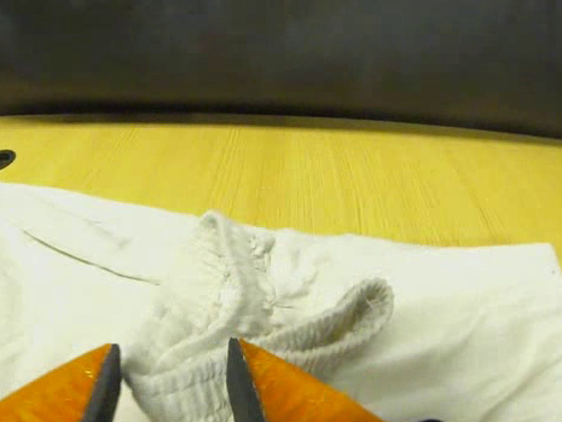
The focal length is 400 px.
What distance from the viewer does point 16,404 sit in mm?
75

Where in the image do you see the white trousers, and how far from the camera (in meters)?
(23, 289), 0.240 meters

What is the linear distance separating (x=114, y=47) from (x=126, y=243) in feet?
0.844

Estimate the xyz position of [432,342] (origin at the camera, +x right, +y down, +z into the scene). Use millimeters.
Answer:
(97, 89, 215)

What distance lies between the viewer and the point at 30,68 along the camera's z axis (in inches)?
14.85

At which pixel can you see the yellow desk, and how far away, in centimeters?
(361, 172), 40.7 centimeters

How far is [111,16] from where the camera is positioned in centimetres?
33.2

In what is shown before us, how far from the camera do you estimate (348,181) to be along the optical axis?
0.392 meters

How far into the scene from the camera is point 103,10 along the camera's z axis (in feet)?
1.061

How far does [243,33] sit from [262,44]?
0.99 inches

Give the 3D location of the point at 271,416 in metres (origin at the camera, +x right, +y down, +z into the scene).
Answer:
(0.001, 0.062, 0.092)

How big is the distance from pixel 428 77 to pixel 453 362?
13.91 inches

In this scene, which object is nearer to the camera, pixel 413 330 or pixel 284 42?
pixel 413 330

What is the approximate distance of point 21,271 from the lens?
25.2 centimetres

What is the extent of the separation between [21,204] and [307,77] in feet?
1.131

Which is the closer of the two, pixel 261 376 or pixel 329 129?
pixel 261 376

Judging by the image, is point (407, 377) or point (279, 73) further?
point (279, 73)

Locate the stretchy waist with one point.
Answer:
[231,313]

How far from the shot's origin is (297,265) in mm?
265

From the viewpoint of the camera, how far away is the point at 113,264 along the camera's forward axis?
0.895ft
